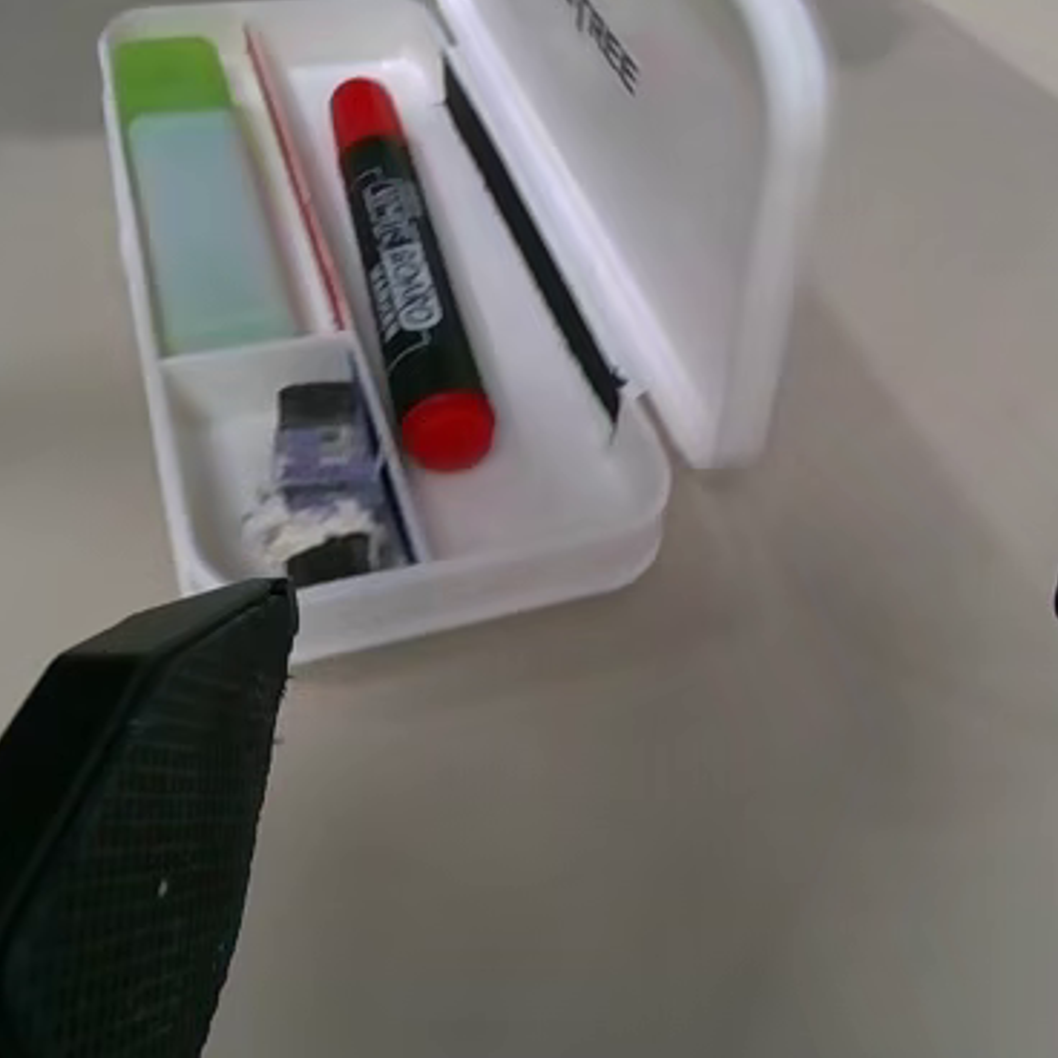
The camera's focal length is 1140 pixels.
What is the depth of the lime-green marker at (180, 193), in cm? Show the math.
True span ≈ 2.7 cm
Edge pixels: (135, 202), (254, 180)
Span in pixels = √((254 - 135)² + (202 - 180)²) = 121 px
Distance = focal length · true span / span in pixels = 1140 · 2.7 / 121 = 25.4 cm
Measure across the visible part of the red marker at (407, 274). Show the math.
True span ≈ 1.6 cm
Edge pixels: (368, 283), (443, 266)
Span in pixels = √((443 - 368)² + (283 - 266)²) = 77 px
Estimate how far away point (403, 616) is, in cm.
19.4
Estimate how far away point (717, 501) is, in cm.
22.9
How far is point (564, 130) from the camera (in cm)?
26.5
